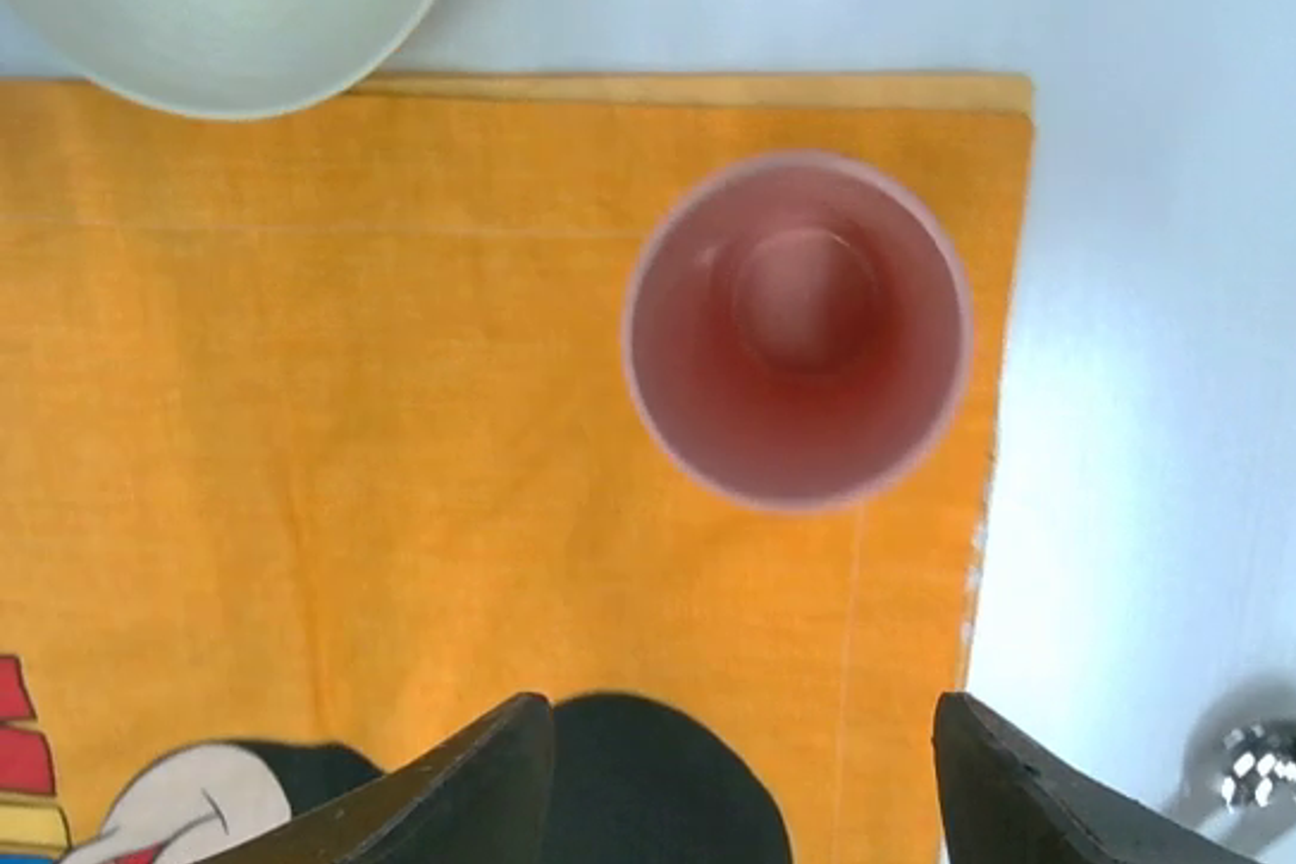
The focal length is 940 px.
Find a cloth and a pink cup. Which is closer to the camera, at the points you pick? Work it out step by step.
Cloth: pixel (337, 490), depth ≈ 38.6 cm
Pink cup: pixel (798, 299), depth ≈ 35.1 cm
Depths: 35.1 < 38.6
Answer: pink cup
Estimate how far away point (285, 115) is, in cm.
34.1
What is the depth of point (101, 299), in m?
0.367
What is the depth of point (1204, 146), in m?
0.327
